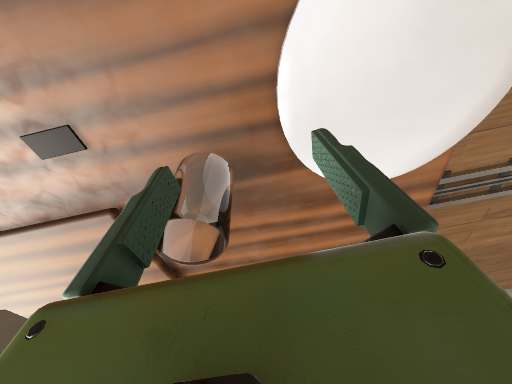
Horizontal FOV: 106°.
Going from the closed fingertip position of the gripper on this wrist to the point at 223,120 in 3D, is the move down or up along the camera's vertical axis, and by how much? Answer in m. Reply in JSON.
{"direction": "up", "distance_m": 0.059}

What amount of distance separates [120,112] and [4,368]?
8.95 inches

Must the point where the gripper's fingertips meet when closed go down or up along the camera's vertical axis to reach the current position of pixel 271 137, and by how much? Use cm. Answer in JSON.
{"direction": "up", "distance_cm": 4.5}

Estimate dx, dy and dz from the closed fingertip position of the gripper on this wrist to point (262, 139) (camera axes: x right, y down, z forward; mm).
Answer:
(19, -42, 94)

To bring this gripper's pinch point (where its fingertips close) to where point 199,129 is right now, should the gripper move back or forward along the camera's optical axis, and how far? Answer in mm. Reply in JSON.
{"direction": "forward", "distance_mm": 82}

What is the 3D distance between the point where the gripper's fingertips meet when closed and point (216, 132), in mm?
104

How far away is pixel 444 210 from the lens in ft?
4.78

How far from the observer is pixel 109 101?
202mm

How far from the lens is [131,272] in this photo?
0.09m

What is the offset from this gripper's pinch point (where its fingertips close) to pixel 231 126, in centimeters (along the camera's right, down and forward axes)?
(-1.8, -5.4, 8.2)

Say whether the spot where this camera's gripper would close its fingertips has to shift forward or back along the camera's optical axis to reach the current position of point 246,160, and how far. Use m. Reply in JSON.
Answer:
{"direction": "forward", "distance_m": 0.110}

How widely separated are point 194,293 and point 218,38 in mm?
211

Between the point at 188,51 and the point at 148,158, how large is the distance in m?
0.13

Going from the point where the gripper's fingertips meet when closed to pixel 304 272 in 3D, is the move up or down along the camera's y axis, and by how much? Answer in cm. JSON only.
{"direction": "down", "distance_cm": 4.1}

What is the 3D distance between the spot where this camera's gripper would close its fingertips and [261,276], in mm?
108

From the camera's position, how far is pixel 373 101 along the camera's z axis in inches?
7.98

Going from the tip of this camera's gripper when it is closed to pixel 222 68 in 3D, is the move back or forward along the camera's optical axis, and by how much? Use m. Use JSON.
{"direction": "forward", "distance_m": 0.047}

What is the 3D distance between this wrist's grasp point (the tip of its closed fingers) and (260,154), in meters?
0.11

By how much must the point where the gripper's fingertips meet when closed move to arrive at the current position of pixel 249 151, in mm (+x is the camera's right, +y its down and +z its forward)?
(3, -29, 103)

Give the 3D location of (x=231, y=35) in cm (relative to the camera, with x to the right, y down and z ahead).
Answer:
(-2.2, -14.3, 17.7)
